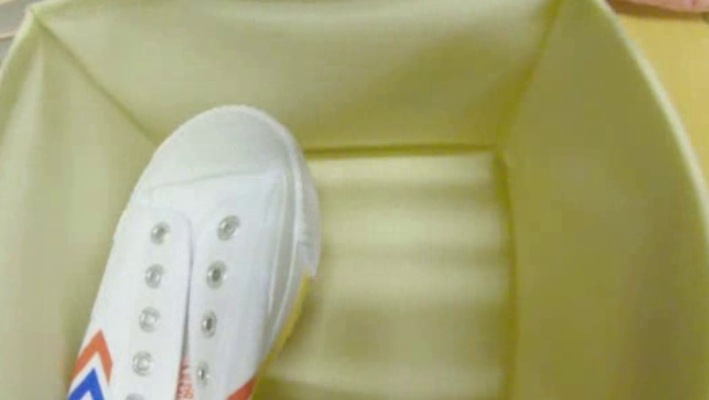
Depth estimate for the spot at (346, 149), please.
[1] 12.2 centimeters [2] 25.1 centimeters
[2]
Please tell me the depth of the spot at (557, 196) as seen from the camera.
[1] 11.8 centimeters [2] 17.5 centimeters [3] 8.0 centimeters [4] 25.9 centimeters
[2]
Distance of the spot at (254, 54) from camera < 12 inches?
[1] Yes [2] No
[1]
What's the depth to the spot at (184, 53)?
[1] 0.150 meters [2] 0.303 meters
[1]
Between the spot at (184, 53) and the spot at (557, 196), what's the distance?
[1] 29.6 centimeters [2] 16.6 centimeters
[2]
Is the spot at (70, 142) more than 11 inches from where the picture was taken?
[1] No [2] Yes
[1]
